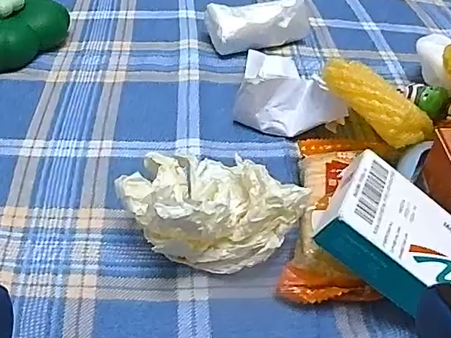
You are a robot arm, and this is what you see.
Relative to the camera, the white tissue at (x=217, y=217) sits at a depth of 18.8 centimeters.
The breadth of the white tissue at (x=217, y=217) is about 4.6 centimeters.
